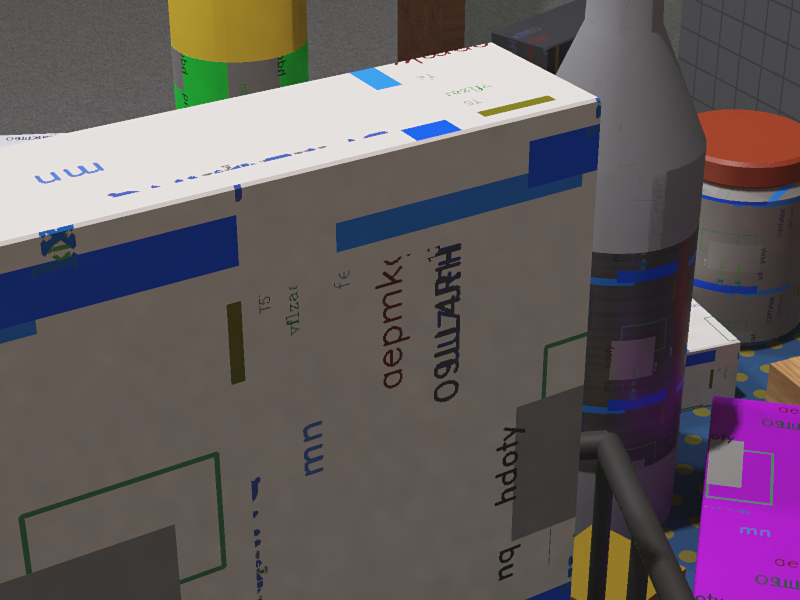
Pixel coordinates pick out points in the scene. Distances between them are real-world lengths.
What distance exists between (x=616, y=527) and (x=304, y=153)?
376mm

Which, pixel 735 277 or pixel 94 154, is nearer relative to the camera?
pixel 94 154

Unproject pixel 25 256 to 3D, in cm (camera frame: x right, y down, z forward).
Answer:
(-8.5, -1.0, 36.5)

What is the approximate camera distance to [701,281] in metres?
0.874

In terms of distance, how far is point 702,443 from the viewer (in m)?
0.808

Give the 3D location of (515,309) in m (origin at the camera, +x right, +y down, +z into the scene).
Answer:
(0.033, 0.003, 0.454)

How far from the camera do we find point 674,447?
73.5 cm

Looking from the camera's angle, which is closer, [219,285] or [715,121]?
[219,285]

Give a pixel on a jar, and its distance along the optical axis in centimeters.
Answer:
(750, 224), 85.0 centimeters

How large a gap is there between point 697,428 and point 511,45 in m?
0.225

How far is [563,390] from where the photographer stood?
47.8cm

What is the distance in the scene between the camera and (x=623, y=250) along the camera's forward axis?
26.08 inches

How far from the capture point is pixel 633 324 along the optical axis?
0.680 metres

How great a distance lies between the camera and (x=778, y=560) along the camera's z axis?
66.1cm

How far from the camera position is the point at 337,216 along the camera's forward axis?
407 mm

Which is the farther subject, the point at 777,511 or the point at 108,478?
the point at 777,511

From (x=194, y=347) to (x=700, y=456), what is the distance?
1.477 ft

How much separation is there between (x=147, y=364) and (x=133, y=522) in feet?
0.150
